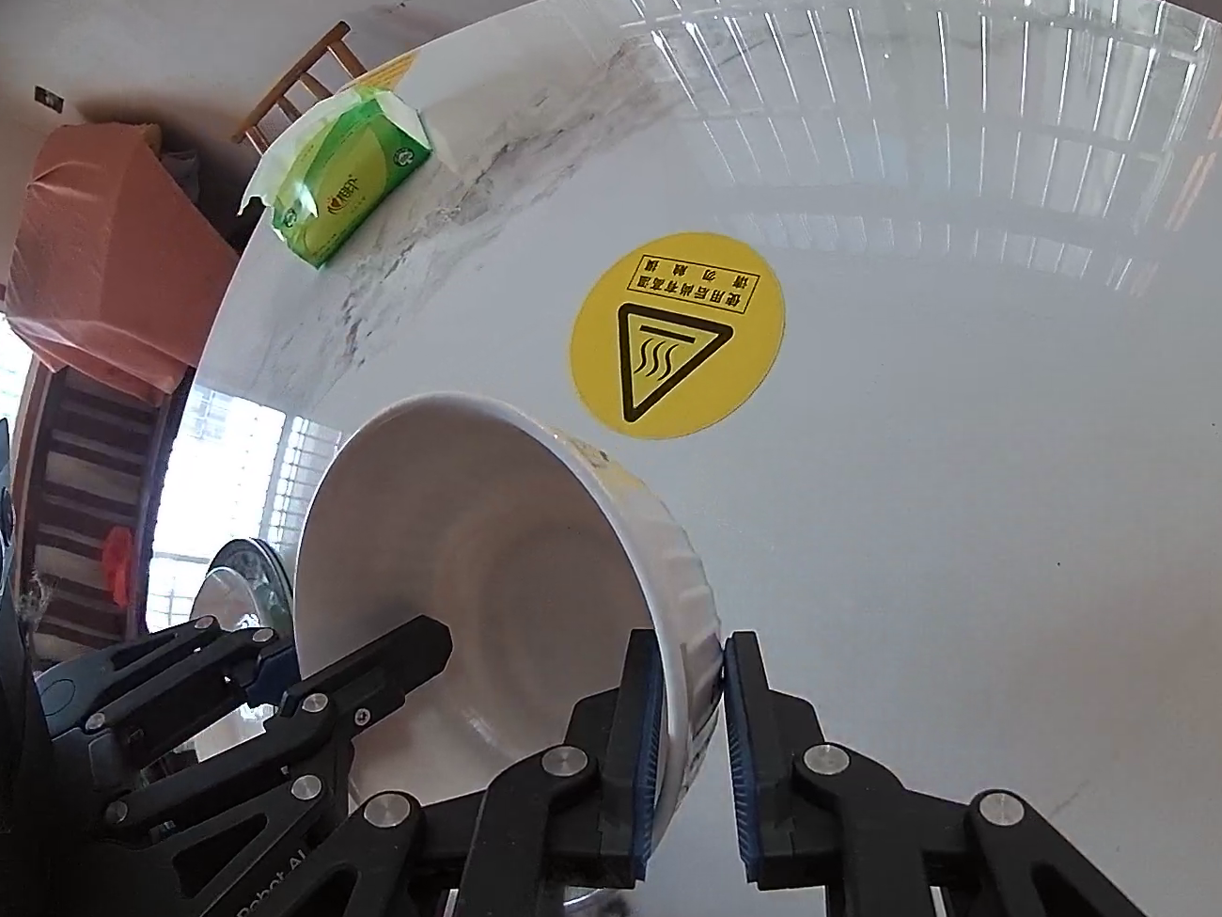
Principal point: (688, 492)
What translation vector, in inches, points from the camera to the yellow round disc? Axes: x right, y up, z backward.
(-0.2, 2.7, -9.3)
